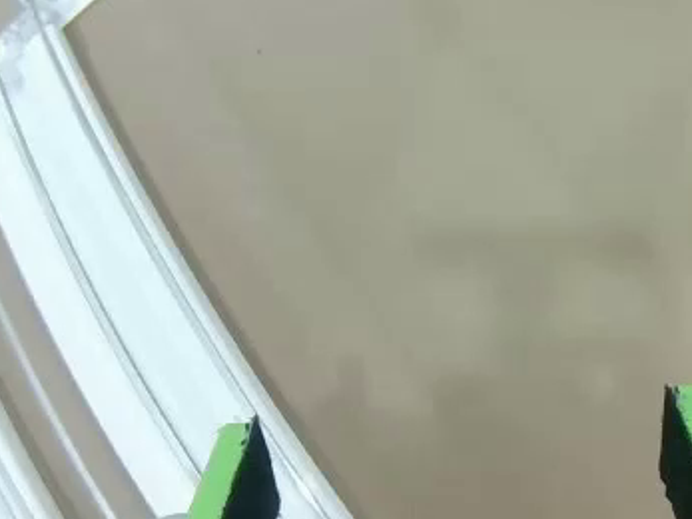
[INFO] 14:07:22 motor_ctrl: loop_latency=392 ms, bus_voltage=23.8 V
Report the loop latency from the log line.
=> 392 ms
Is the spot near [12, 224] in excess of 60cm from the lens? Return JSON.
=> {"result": false}
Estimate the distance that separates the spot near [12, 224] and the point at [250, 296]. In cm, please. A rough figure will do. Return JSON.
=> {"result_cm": 12}
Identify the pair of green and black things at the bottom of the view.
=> gripper fingertips
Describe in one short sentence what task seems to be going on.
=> An open, empty gripper is facing a flat beige panel with white trim, but the exact task isn't clear.
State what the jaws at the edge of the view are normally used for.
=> grasping and holding objects
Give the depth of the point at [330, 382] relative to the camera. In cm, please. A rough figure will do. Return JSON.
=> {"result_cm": 25}
